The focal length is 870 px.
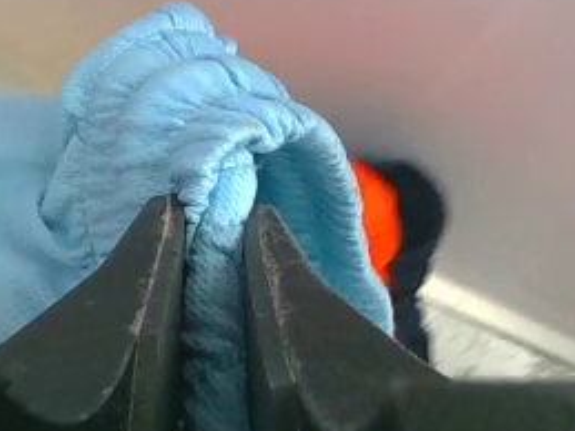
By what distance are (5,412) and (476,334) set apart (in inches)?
23.88

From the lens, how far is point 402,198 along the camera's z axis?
1.709 feet

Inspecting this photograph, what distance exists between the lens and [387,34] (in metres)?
0.455

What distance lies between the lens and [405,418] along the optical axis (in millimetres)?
36

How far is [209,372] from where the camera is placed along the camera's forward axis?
117mm

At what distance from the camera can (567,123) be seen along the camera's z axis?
0.477m

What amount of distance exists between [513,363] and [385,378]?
0.572 metres

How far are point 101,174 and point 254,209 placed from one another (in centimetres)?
3.6

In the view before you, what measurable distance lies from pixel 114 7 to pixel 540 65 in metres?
0.238

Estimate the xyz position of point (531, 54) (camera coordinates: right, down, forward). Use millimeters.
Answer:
(123, -82, 442)

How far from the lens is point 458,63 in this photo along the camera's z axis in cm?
45.9

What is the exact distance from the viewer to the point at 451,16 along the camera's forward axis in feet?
1.420

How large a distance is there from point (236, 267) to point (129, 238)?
0.052 ft

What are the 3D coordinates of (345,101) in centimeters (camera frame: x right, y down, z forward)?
(3.3, -6.7, 50.8)

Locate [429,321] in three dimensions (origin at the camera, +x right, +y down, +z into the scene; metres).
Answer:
(0.096, 0.070, 0.616)

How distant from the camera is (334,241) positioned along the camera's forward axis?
157 mm

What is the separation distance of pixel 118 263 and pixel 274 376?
3.8cm

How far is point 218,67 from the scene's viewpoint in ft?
0.524
